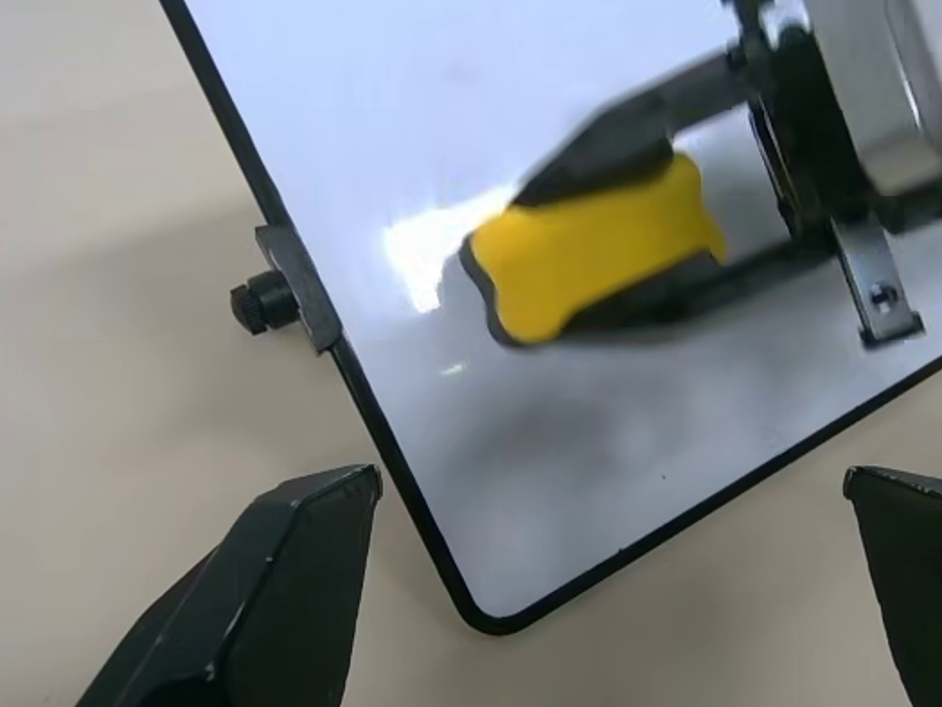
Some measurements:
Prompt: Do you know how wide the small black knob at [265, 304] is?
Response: 14 mm

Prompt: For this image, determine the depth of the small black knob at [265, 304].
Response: 161 mm

